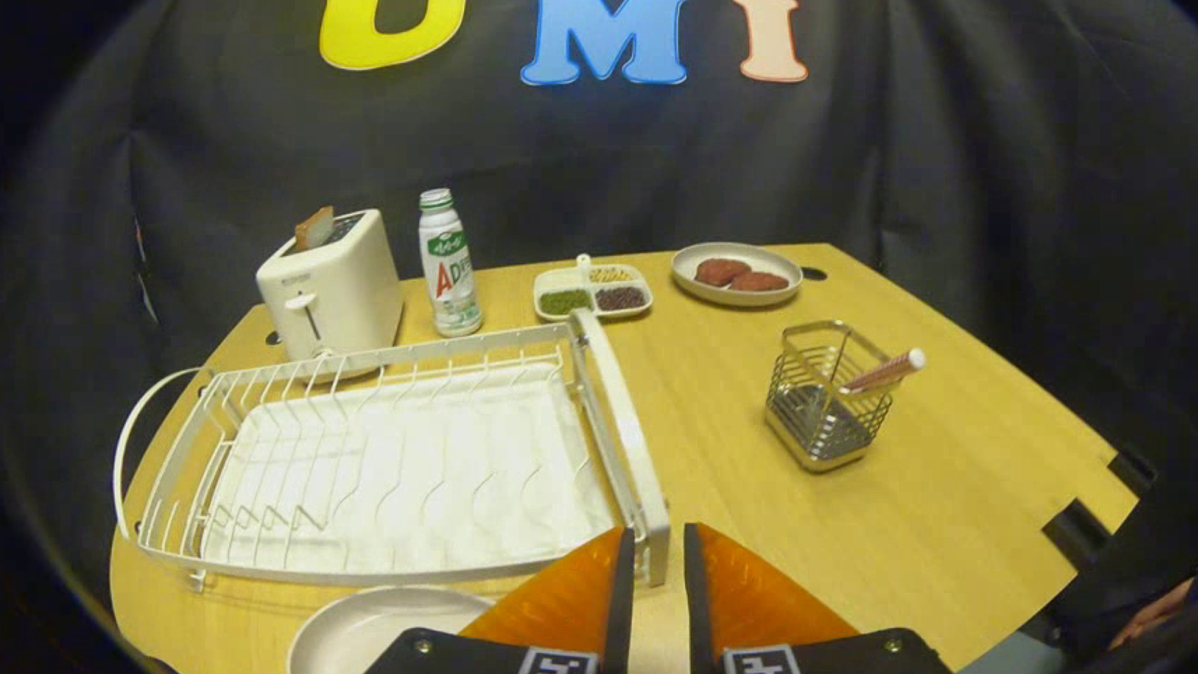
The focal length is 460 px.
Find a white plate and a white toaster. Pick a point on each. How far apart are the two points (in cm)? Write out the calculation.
White plate: pixel (717, 249), depth ≈ 72.0 cm
White toaster: pixel (333, 295), depth ≈ 36.7 cm
Difference in the image plane ≈ 43.5 cm
Depth difference = 72.0 - 36.7 = 35.3 cm
Straight-line distance = √(difference in the image plane² + depth difference²) = √(43.5² + 35.3²) = 56.0 cm
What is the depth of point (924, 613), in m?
0.217
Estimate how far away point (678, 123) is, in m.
0.815
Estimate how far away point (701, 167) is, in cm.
87.9
